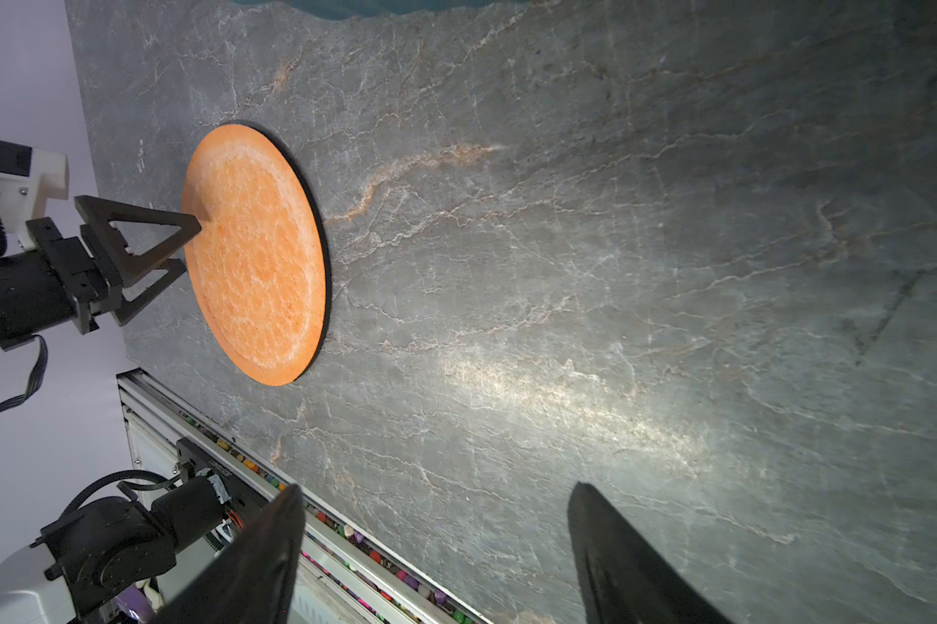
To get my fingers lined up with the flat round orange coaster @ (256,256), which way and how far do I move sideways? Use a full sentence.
The left-right offset of the flat round orange coaster @ (256,256) with respect to the end effector is 15.6 cm to the left.
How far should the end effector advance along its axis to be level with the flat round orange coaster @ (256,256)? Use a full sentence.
The along-axis distance from the fingertips to the flat round orange coaster @ (256,256) works out to 23.0 cm.
